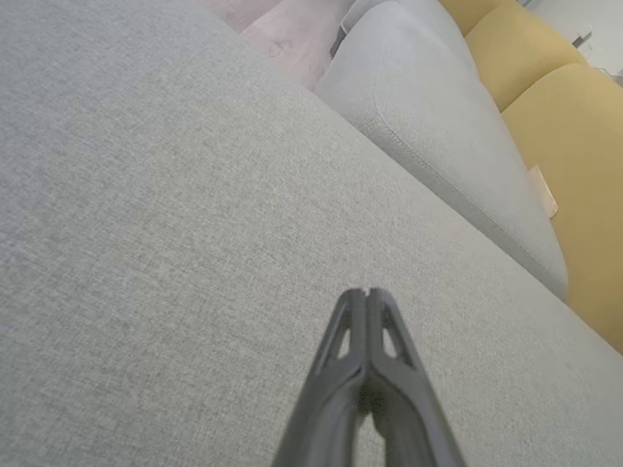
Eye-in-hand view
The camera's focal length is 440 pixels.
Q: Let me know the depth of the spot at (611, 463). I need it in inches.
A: The estimated depth of the spot at (611, 463) from the camera is 12.7 in.
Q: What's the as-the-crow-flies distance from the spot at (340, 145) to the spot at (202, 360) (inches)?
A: Measured in 3D, the distance from the spot at (340, 145) to the spot at (202, 360) is 9.9 in.
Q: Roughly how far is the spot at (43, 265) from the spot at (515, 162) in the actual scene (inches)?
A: The Euclidean distance from the spot at (43, 265) to the spot at (515, 162) measures 39.3 in.
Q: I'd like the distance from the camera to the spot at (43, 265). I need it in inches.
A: From where the picture was taken, the spot at (43, 265) is about 6.6 in away.
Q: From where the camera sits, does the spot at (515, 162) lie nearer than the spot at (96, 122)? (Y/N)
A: N
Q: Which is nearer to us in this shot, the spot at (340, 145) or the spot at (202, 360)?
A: When the spot at (340, 145) and the spot at (202, 360) are compared by distance to the camera, the closer is the spot at (202, 360).
